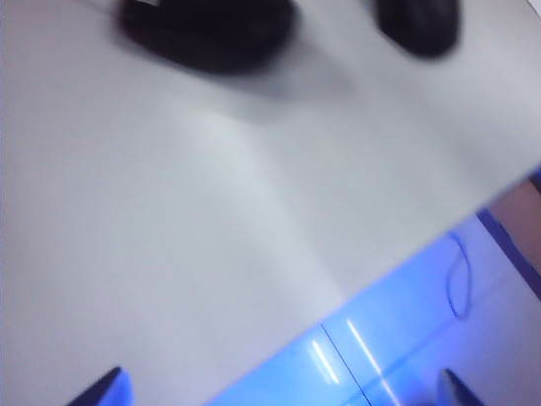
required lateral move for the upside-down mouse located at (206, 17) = Left
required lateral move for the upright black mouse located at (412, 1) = Right
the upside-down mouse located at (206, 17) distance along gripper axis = 21.9 cm
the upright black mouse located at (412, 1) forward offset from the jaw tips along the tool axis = 27.9 cm
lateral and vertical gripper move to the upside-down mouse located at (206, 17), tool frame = Left: 6.2 cm and up: 4.2 cm
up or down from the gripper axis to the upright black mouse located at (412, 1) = Up
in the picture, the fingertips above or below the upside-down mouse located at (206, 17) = Below
